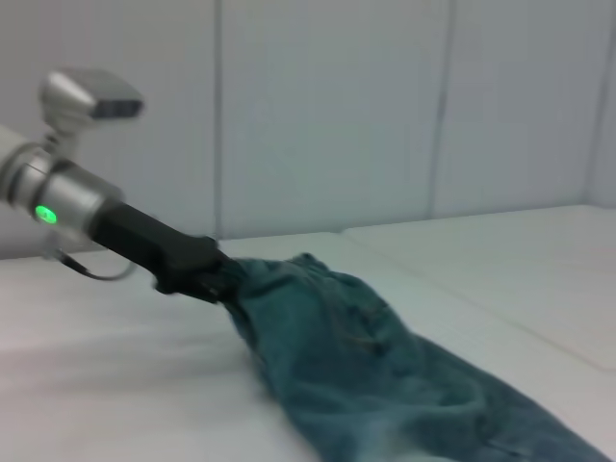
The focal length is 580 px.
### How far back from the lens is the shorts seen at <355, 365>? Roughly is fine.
45 cm.

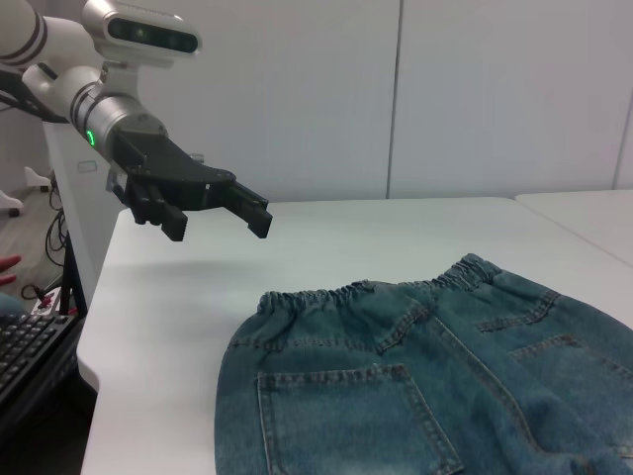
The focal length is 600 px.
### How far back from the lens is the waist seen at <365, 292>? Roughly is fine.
54 cm.

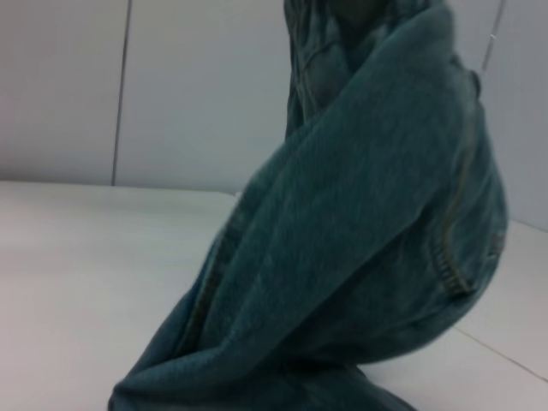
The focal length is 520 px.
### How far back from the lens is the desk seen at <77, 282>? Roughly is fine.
45 cm.

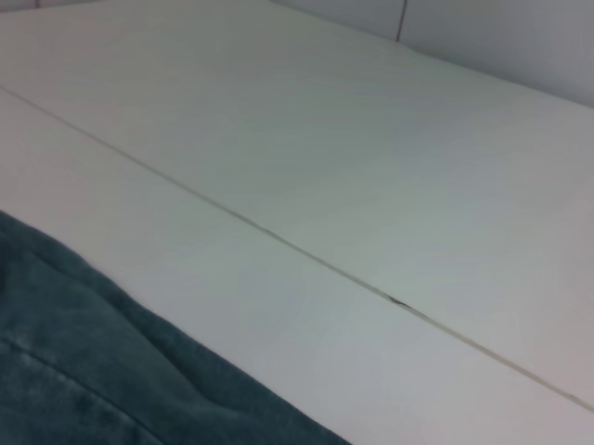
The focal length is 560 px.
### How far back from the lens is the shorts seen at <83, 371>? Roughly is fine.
28 cm.

